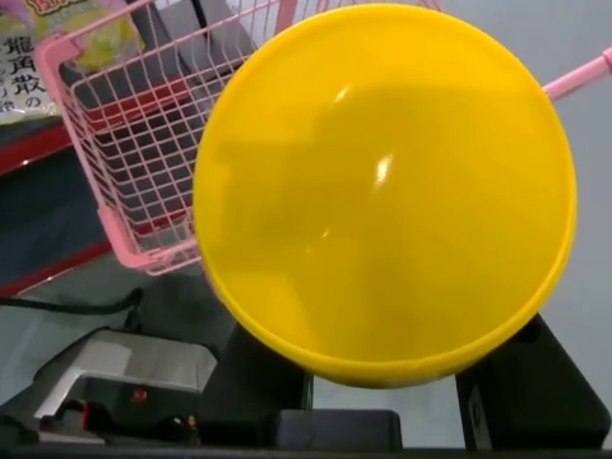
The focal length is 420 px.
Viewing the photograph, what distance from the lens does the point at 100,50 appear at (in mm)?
734

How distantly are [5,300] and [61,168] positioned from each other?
0.349 metres

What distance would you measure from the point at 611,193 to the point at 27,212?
1.595 meters

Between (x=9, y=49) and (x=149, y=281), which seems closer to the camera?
(x=9, y=49)

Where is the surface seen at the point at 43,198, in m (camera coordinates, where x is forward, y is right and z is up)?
(1.124, -0.652, 0.078)

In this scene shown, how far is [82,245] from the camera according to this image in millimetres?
1118

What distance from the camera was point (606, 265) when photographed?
3.712 feet

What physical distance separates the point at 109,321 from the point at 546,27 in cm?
164.0

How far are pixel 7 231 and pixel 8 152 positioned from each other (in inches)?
18.00

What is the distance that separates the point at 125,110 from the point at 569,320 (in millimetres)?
1175

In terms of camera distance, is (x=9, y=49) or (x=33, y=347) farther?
(x=33, y=347)

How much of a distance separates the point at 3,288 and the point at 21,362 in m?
0.192

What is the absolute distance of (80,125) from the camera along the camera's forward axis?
0.565m

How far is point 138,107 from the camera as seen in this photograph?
777mm

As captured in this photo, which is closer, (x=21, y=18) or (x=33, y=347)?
(x=21, y=18)

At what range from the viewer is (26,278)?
3.652 ft

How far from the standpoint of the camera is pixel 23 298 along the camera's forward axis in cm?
112.6

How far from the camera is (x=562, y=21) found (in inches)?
53.73

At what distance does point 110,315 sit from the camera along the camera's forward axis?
1147 mm

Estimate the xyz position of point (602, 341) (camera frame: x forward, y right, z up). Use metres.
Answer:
(1.065, 0.804, -0.303)

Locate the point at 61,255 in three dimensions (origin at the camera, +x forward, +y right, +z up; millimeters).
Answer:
(1117, -606, -66)
